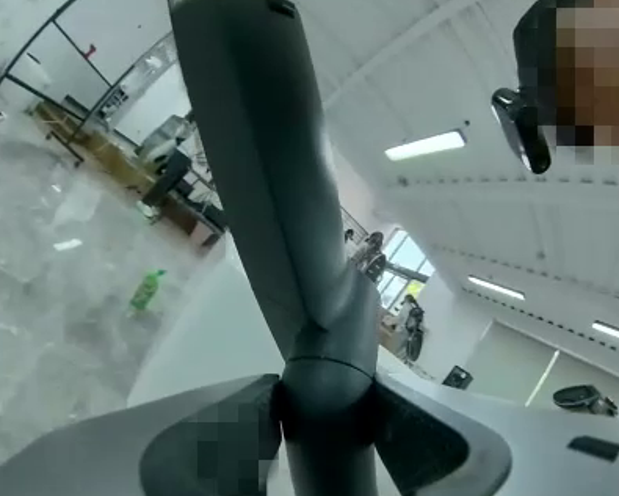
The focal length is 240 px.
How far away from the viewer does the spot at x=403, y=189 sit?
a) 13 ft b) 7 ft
a
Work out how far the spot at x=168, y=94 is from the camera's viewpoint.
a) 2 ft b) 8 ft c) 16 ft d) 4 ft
c
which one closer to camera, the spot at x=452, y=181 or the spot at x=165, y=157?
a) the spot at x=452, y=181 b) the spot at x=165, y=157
b
